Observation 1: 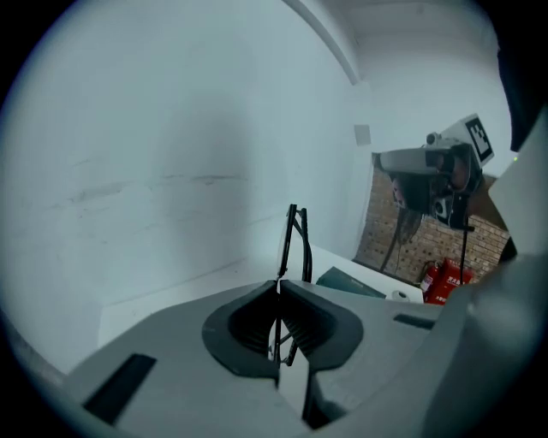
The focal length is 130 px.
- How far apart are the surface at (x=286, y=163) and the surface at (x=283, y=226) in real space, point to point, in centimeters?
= 27.6
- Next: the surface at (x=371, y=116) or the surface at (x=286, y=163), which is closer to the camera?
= surface at (x=286, y=163)
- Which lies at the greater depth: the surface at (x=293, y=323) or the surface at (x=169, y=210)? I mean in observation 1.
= surface at (x=169, y=210)
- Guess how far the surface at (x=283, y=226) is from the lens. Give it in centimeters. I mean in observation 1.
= 59.3
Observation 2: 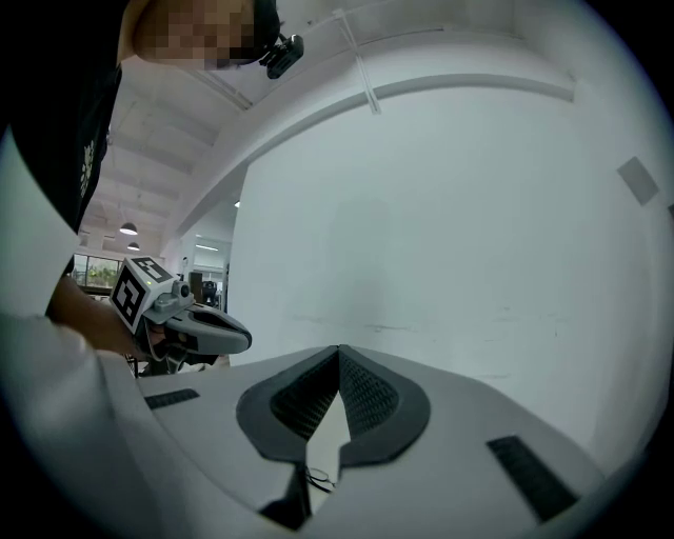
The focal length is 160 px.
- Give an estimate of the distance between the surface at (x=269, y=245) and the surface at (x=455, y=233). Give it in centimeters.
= 79.9
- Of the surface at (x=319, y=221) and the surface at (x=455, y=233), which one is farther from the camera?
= surface at (x=319, y=221)
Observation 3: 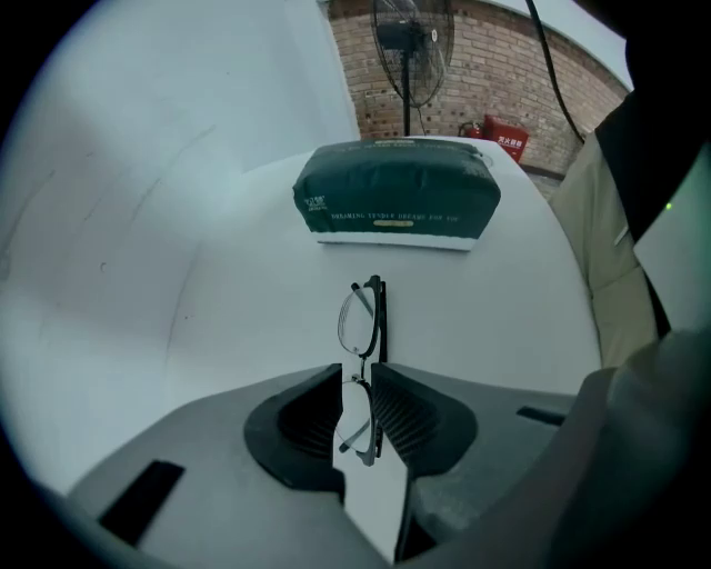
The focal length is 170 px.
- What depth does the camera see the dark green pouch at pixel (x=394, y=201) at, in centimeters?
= 13.3
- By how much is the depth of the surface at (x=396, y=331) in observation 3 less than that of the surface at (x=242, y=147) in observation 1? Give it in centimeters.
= 20.6
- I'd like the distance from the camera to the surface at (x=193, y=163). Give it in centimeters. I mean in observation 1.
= 28.0
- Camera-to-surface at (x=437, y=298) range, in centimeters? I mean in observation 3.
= 15.7
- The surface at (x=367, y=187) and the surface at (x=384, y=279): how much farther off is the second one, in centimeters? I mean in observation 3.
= 4.6
